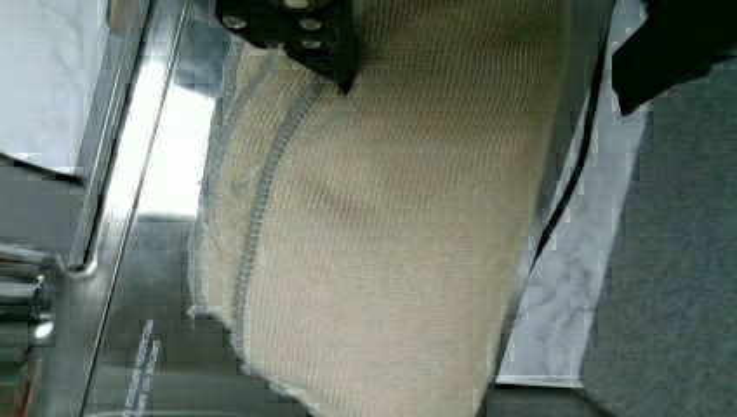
Question: I'd like to know the distance between pixel column 687, row 112 and pixel column 386, row 25. Answer in inches. No need to be exact. Reply in plain English.
Answer: They're about 16 in apart.

Question: the depth at pixel column 138, row 164 (inches)? No need to be exact. Reply in plain English.
Answer: It's 8 in away.

Question: In this picture, how far from the camera is pixel column 610, row 105 (inches)? No need to be exact. Reply in plain English.
Answer: Approximately 19 in.

Question: Checking: how far is pixel column 607, row 364 from my camera right now (inches)? No need to be exact. Reply in plain English.
Answer: Somewhere near 19 in.

